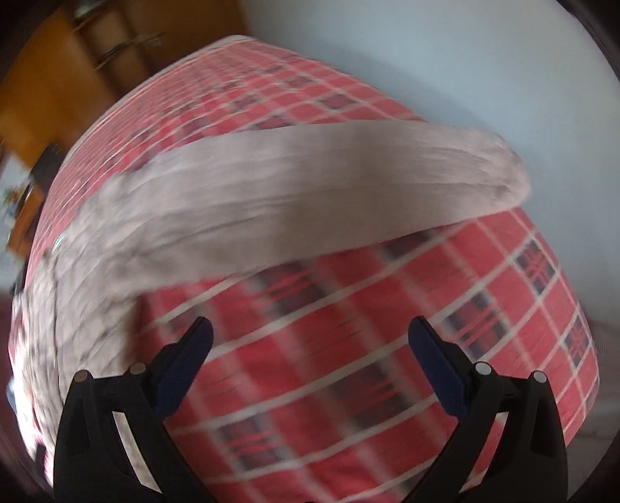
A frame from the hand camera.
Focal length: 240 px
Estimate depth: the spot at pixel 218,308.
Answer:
15.4 centimetres
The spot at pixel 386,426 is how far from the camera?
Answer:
11.1 centimetres
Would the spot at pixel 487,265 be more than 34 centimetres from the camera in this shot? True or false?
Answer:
False
